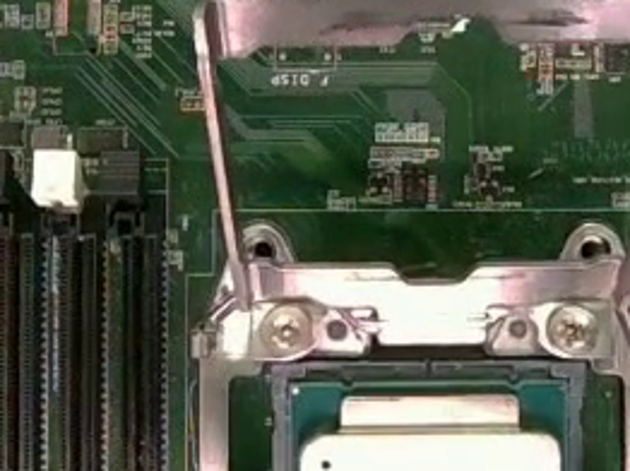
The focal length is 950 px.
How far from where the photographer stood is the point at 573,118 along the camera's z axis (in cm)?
15.8

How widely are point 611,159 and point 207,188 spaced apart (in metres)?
0.068

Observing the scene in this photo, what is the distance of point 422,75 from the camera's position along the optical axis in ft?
0.520

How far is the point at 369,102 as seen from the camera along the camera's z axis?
0.523 feet

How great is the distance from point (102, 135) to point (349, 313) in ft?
0.168

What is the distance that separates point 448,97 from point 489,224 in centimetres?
2.3

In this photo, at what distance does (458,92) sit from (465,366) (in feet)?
0.149

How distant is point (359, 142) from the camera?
6.29 inches

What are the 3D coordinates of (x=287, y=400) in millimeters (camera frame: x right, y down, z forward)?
(-4, 26, 156)

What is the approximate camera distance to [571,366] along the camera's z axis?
15.5 cm

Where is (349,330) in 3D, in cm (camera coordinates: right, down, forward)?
(0.6, 1.5, 15.6)

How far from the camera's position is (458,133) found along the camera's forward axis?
0.521 ft

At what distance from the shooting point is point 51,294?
0.161 metres

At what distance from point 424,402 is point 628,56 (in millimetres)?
67

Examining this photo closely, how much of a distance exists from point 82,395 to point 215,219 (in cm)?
3.6

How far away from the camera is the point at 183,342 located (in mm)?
162

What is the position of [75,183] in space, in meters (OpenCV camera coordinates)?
(-0.036, -0.008, 0.146)

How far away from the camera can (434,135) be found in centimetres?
15.9
